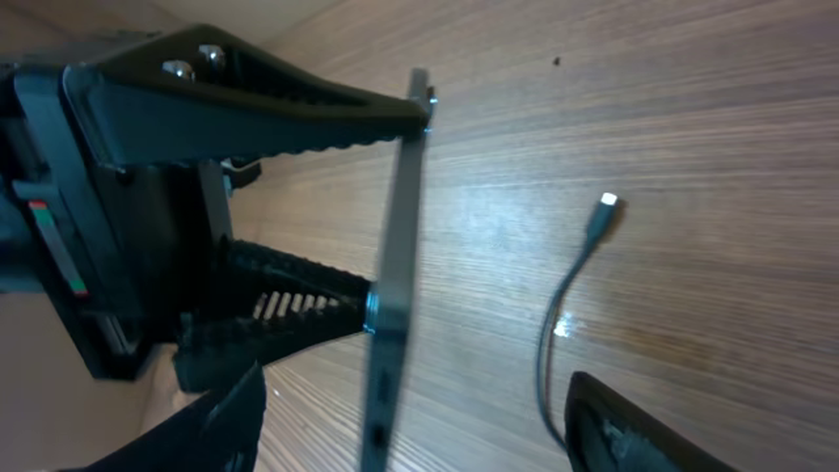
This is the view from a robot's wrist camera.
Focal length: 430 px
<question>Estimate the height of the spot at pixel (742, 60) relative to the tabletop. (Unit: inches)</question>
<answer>Roughly 0.0 in</answer>
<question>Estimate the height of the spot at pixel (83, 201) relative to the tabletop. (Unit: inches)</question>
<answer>Roughly 10.7 in</answer>
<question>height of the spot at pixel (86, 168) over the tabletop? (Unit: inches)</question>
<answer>Roughly 10.8 in</answer>
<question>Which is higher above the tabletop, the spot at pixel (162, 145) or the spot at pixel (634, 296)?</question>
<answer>The spot at pixel (162, 145)</answer>
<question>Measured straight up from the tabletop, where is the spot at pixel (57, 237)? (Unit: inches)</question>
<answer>Roughly 10.8 in</answer>
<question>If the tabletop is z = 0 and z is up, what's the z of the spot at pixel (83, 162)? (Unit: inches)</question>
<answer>Roughly 10.9 in</answer>
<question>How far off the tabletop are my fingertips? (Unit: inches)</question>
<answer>Roughly 8.5 in</answer>
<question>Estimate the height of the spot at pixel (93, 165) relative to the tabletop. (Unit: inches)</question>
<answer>Roughly 10.8 in</answer>
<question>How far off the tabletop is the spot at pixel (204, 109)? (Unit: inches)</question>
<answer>Roughly 10.2 in</answer>
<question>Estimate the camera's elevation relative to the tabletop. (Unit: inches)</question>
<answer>Roughly 11.4 in</answer>
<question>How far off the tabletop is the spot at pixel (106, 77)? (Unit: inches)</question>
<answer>Roughly 10.9 in</answer>
